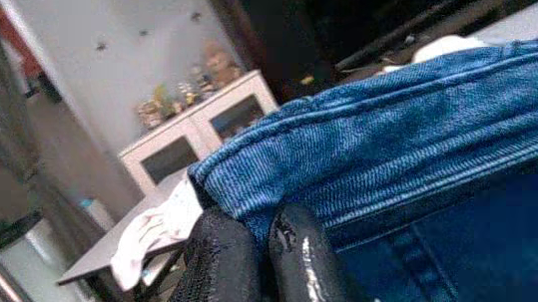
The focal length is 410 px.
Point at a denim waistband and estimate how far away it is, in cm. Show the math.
Position in the image: (368, 146)
Edge pixels: (355, 83), (394, 204)
Size in the image = sqrt((394 - 355)**2 + (204 - 83)**2) = 127 px
Physical size ~ 3.5 cm
Depth = focal length * physical size / size in the image = 410 * 3.5 / 127 = 11.3 cm
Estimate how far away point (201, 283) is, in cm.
6.8
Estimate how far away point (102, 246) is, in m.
1.124
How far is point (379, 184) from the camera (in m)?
0.106
